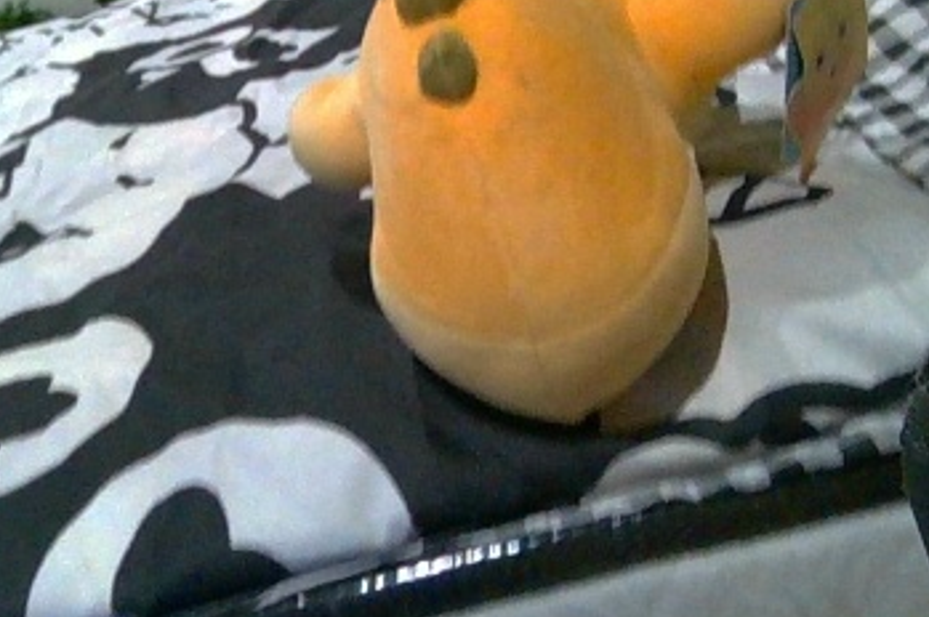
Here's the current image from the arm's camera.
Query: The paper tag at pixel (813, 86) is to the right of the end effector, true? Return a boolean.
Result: True
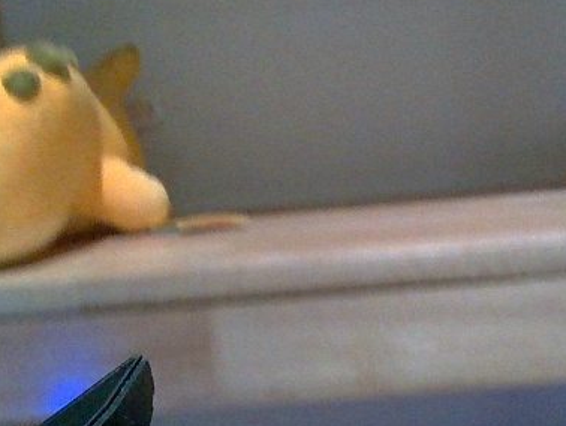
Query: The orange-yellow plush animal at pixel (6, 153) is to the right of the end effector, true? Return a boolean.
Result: False
